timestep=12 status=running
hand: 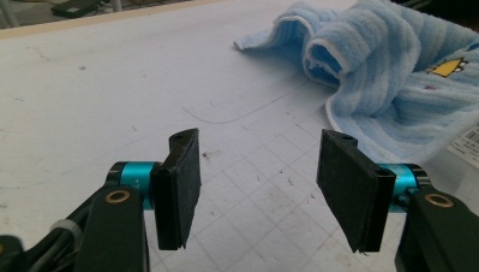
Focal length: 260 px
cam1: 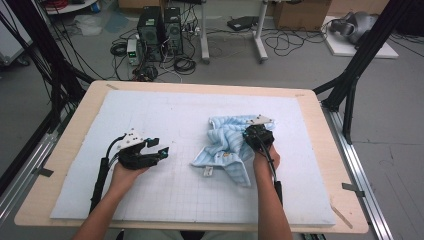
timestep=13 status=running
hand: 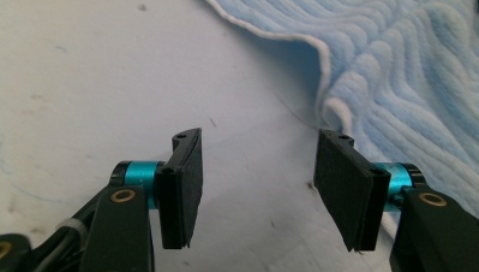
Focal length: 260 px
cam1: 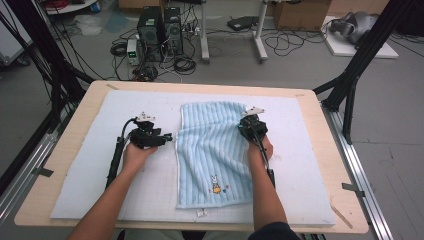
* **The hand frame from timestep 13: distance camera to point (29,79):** 12.8cm.
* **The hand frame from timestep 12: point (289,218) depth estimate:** 15.0cm.
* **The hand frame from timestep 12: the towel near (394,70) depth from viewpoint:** 22.0cm.
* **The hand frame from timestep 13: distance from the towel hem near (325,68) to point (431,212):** 10.6cm.
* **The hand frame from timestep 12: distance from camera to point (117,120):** 19.0cm.
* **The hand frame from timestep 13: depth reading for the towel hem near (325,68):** 15.2cm.
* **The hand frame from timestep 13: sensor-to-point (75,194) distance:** 10.4cm.
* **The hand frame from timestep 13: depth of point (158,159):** 11.8cm.
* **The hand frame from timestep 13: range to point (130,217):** 5.9cm.
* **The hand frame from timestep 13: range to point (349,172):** 7.7cm.
